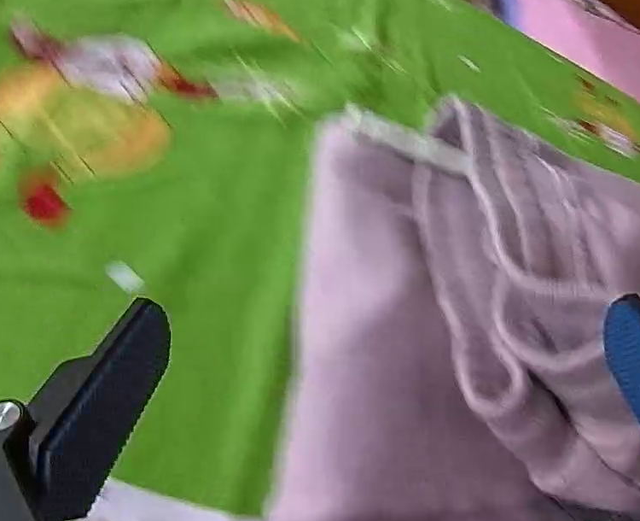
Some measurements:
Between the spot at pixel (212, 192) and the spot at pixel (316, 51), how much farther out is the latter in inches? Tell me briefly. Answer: 4.0in farther.
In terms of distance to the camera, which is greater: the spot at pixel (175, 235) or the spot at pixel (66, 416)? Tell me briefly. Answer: The more distant is the spot at pixel (175, 235).
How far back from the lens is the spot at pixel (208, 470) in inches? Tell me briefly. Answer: That's 7.2in.
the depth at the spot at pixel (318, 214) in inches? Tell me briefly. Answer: Approximately 9.5in.
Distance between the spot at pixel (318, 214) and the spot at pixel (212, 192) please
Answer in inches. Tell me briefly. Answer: The distance is about 2.2in.
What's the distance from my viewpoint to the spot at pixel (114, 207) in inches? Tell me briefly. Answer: About 9.1in from the camera.
